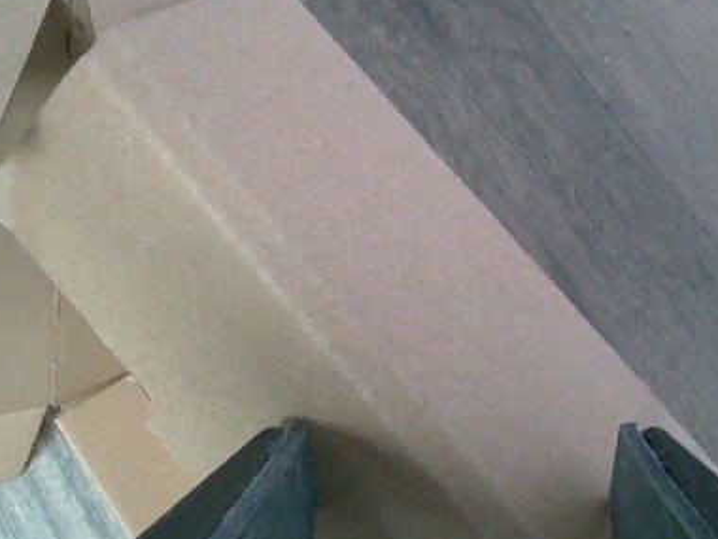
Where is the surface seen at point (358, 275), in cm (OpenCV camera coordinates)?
(0.0, 0.1, 9.6)

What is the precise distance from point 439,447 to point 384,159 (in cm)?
4.1

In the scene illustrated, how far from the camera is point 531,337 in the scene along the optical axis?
103 mm

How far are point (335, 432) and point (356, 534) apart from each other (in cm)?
1.5

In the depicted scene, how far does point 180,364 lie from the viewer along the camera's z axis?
10.8 cm

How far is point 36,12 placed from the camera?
0.339ft

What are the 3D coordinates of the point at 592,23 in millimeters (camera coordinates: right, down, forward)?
(115, -121, 344)

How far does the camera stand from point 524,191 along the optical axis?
31.8 cm

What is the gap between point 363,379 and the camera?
9.1cm

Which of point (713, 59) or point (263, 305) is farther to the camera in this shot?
point (713, 59)

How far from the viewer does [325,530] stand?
103 mm

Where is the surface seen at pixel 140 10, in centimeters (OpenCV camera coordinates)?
(-3.1, -3.7, 10.5)

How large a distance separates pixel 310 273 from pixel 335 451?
23 millimetres

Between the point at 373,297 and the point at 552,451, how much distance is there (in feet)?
0.10

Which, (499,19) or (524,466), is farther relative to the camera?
(499,19)

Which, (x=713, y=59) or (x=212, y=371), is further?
(x=713, y=59)

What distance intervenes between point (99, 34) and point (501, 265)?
2.49 inches

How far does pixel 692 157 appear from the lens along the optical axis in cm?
33.1

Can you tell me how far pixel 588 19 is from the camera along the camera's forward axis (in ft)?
1.13

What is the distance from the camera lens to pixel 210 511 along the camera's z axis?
7.5 centimetres

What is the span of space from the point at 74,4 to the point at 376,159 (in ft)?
0.16
